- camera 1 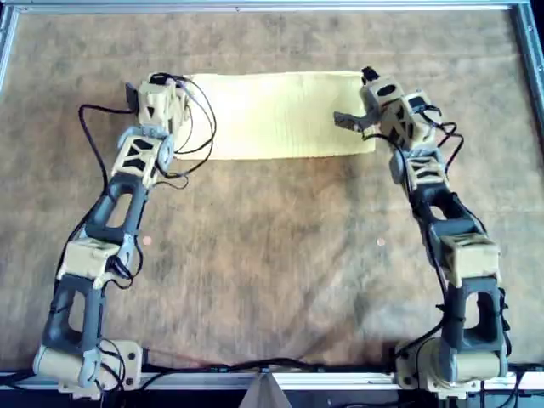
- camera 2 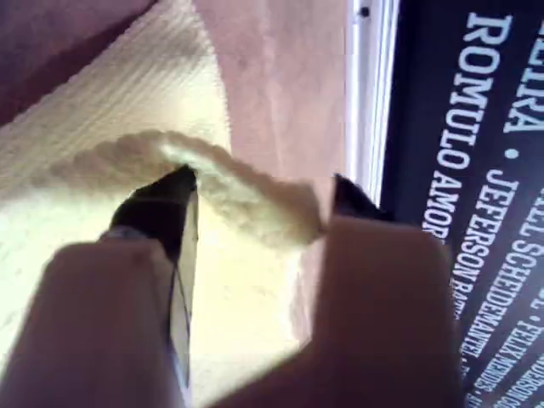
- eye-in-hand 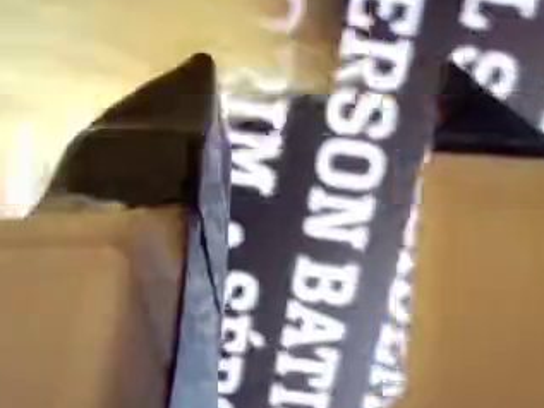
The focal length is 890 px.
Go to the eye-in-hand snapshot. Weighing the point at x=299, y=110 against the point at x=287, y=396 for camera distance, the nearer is the point at x=299, y=110.
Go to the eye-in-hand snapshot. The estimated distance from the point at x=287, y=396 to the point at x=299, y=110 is one hundred forty-six millimetres.
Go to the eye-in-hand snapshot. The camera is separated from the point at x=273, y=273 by three hundred ninety-six millimetres.
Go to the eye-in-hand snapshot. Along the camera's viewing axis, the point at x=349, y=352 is four hundred twelve millimetres out.
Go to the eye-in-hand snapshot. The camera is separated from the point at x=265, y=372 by four hundred twenty millimetres.
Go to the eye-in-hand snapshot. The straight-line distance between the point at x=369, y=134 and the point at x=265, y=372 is one hundred thirty millimetres.
